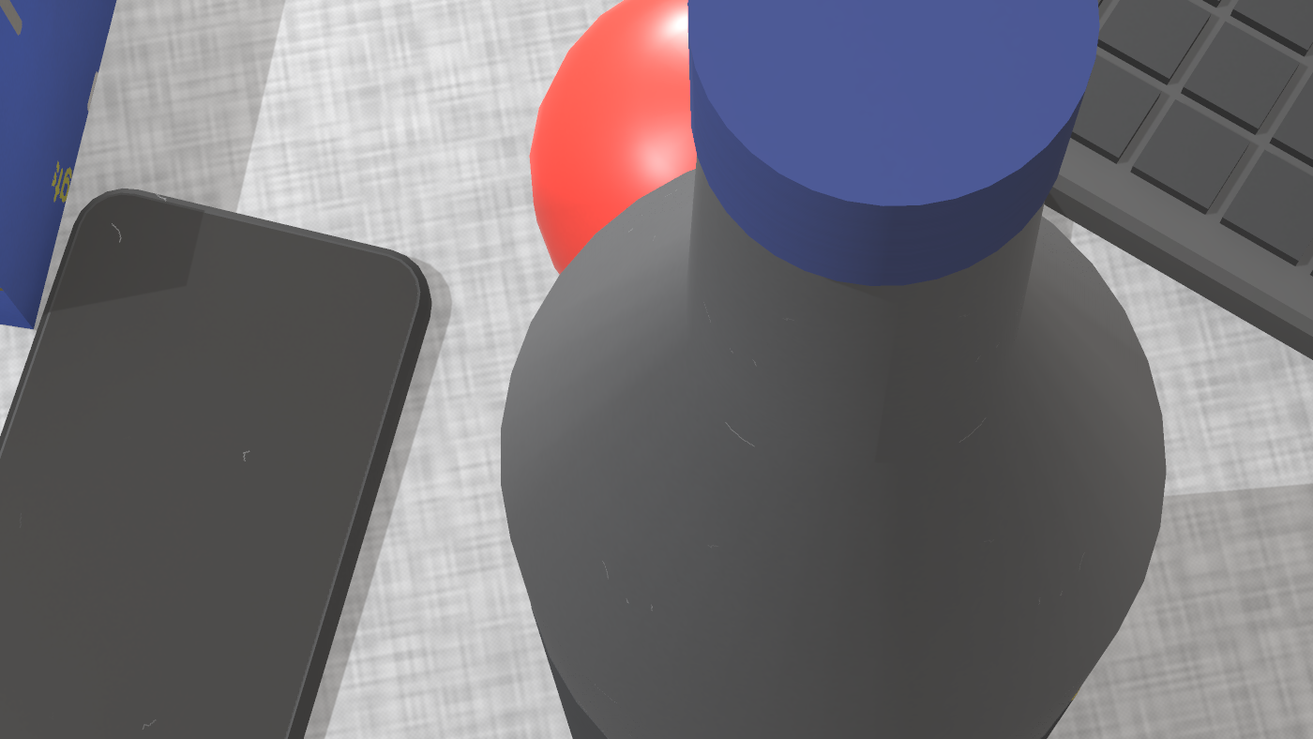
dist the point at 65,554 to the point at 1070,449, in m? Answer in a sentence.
Taking depth into account, the point at 65,554 and the point at 1070,449 are 0.263 m apart.
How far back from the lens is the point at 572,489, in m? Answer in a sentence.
The point at 572,489 sits 0.283 m from the camera.
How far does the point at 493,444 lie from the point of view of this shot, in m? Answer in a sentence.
The photo places the point at 493,444 at a depth of 0.498 m.
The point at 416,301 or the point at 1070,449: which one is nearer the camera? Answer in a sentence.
Comparing how far the point at 416,301 and the point at 1070,449 are from the camera, the nearer is the point at 1070,449.
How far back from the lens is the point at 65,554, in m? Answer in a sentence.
The depth at the point at 65,554 is 0.485 m.
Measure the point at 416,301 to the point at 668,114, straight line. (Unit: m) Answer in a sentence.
The point at 416,301 and the point at 668,114 are 0.076 m apart.
